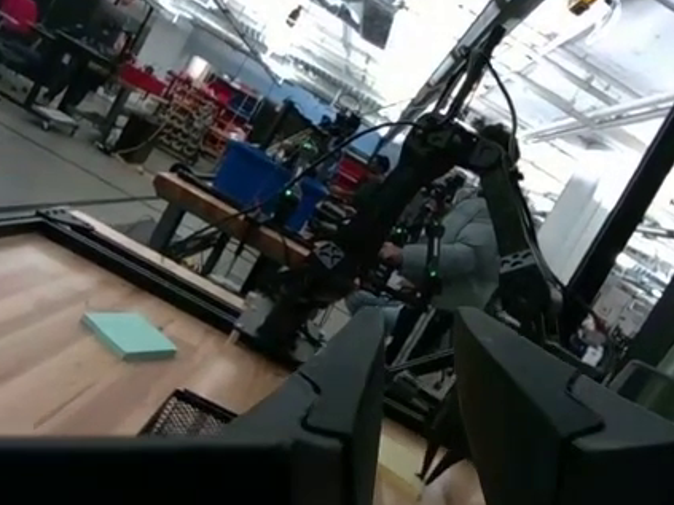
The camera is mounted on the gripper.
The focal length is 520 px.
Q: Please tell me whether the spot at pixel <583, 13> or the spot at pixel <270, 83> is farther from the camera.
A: the spot at pixel <270, 83>
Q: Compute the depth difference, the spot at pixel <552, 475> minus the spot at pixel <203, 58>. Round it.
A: about -5.5 m
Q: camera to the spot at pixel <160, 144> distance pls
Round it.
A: about 5.6 m
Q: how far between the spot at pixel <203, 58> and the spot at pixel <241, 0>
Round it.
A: about 0.7 m
